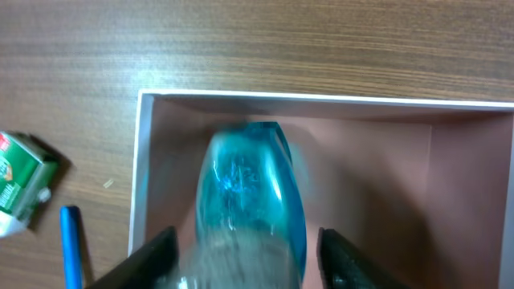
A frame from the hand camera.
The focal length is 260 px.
**Is the container at 402,165 rightward of where the gripper currently is?**
yes

**How far am I from the green soap carton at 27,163, measured at the fingertips? I need it in centimetres.**
25.5 centimeters

**Moving forward 20 centimeters along where it's aimed, does the hand stay short of the container at 402,165?**
no

